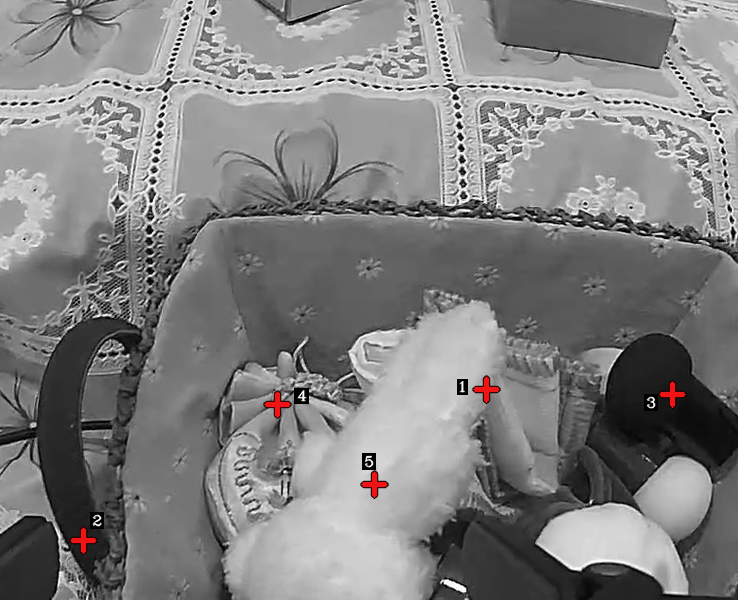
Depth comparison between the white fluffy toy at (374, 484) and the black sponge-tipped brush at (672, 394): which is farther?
I think the black sponge-tipped brush.
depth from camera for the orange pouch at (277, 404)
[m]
It's about 0.249 m away.
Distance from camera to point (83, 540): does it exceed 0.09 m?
Yes.
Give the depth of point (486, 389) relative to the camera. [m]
0.202 m or so.
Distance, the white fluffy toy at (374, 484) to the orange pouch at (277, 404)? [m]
roughly 0.073 m
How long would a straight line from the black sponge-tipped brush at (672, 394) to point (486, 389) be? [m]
Estimated: 0.084 m.
